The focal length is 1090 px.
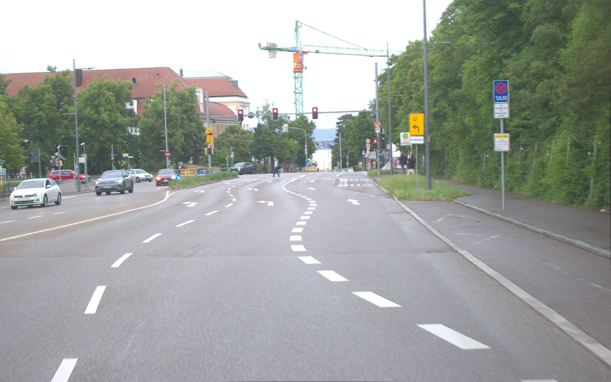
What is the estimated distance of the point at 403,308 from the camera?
11.9 metres

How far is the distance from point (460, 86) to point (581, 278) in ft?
200

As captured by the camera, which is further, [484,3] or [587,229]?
[484,3]

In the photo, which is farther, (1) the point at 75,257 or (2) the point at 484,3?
(2) the point at 484,3

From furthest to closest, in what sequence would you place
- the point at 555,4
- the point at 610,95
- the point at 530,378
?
1. the point at 555,4
2. the point at 610,95
3. the point at 530,378

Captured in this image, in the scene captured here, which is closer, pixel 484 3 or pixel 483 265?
pixel 483 265

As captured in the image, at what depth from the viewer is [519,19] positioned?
150ft

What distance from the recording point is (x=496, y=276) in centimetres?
1507

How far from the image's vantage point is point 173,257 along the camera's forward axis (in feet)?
62.6

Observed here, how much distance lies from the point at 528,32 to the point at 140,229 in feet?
78.8

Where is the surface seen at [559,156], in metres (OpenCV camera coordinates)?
(9.17, -1.08, 39.09)

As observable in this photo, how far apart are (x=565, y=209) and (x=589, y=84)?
12.9 feet

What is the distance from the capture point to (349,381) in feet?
25.8

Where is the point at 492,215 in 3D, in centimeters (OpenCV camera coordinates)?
(517, 78, 2980)

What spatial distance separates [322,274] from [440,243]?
21.0 ft

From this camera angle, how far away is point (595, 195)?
31781mm

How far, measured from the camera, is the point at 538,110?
132 ft

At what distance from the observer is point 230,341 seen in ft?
32.4

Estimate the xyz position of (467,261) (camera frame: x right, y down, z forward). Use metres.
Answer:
(2.64, 1.18, 17.49)

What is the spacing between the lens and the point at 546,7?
139ft

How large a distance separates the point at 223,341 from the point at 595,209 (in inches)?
825

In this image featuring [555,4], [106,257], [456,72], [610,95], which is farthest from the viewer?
[456,72]

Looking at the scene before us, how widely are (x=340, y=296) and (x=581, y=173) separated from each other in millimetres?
21064
